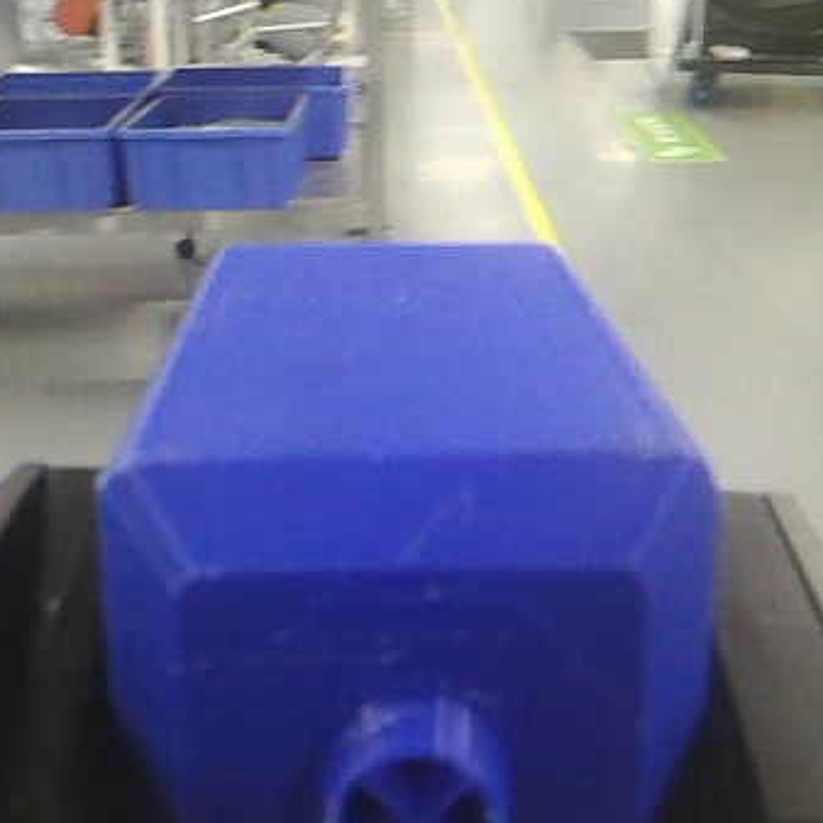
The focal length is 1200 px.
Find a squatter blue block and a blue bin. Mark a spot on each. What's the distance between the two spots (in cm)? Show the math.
Squatter blue block: at (409, 514), depth: about 8.0 cm
Blue bin: at (18, 155), depth: about 238.5 cm
Difference in the image plane: about 77.1 cm
Depth difference = 238.5 - 8.0 = 230.5 cm
Straight-line distance = sqrt(difference in the image plane^2 + depth difference^2) = sqrt(77.1^2 + 230.5^2) = 243.1 cm
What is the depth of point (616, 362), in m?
0.096
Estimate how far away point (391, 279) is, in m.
0.116
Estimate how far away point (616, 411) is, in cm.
8.8
